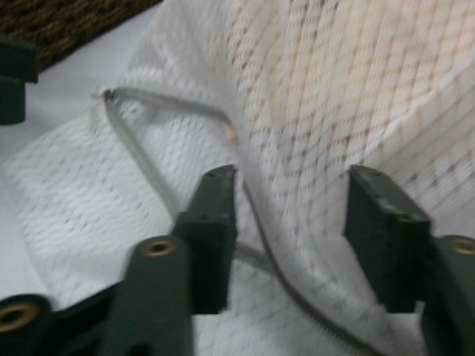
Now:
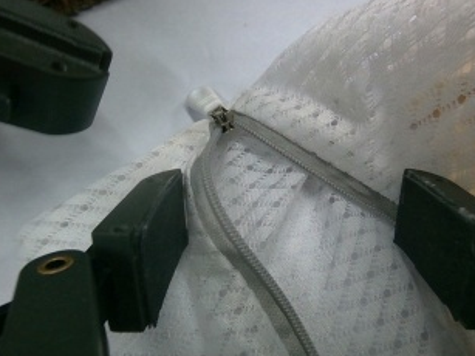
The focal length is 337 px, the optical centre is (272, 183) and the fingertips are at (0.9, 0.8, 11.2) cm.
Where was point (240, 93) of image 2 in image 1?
[117, 80]
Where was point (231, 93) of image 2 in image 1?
[113, 82]
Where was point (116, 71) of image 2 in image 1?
[55, 86]
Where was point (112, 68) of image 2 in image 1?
[44, 83]
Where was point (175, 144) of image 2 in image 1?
[84, 115]
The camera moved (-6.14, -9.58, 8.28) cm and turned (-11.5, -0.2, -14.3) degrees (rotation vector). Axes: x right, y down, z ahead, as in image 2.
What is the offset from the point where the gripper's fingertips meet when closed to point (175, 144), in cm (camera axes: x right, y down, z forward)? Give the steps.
Match in image 1: (84, 115)
Lens distortion: small
Corrected for the turn = (84, 115) rotated by (11.5, 0.2, 14.3) degrees = (104, -8)
Disparity in y = -8 - 144 = -152 px
Pixels from centre = -8 - 183 = -191 px
Depth = (focal length · move down - pixels from centre · move ahead) / disparity = (337 · (-9.58) - (-191) · 8.28) / (-152) = (-3228.46 - (-1581.48)) / (-152) = -1646.98 / (-152) = 10.8 cm
Right of the camera = (x - centre x) · depth / focal length = (175 - 272) · 10.8 / 337 = -3.1 cm
Down from the camera = (y - centre y) · depth / focal length = (144 - 183) · 10.8 / 337 = -1.2 cm
From the fingertips = (right, down, depth) - fingertips = (-3.1, -1.2, 10.8) - (0.9, 0.8, 11.2) = (-4.0, -2.0, -0.4) cm
Would the fingertips close on that exact spot? no
